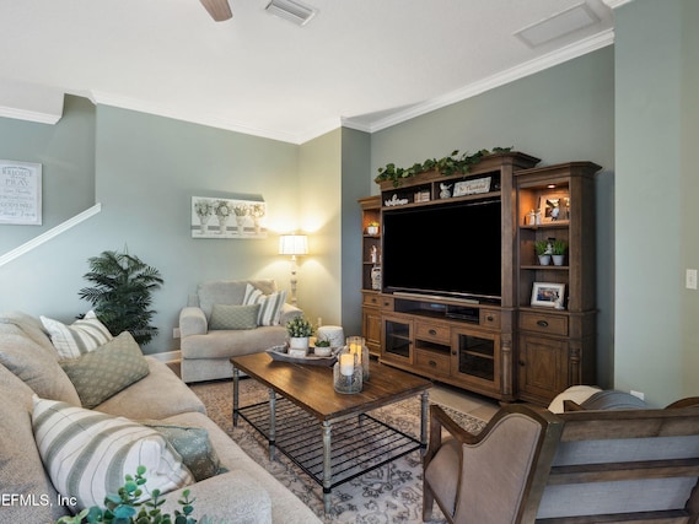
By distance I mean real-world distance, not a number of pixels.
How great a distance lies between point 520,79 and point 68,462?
3981 mm

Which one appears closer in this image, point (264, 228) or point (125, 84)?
point (125, 84)

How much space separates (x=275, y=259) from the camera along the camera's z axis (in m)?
5.07

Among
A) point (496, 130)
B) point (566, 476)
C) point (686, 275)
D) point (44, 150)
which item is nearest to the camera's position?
point (566, 476)

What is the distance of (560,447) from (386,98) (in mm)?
3681

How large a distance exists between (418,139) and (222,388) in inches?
130

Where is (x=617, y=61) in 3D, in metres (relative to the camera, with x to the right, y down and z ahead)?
(1.61, -1.21, 2.40)

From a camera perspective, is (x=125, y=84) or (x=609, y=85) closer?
(x=609, y=85)

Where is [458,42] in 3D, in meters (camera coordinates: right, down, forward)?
(0.83, -1.68, 2.97)

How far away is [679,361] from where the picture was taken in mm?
2160

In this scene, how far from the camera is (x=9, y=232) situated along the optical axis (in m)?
4.23

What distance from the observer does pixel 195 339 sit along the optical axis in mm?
3539

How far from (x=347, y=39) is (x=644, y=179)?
218 centimetres

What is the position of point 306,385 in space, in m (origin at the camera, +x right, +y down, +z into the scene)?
(-0.25, 0.71, 2.18)

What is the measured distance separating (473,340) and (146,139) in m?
3.93

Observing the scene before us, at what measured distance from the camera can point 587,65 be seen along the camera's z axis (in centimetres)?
306

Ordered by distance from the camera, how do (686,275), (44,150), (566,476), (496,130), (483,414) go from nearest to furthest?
(566,476) → (686,275) → (483,414) → (496,130) → (44,150)

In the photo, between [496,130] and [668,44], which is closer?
[668,44]

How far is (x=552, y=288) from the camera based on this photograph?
3.08 meters

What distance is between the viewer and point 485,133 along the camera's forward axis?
3.74 metres

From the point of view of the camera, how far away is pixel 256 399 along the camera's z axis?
3.24 metres

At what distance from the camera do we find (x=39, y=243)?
365cm

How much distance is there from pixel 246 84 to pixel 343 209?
1714mm
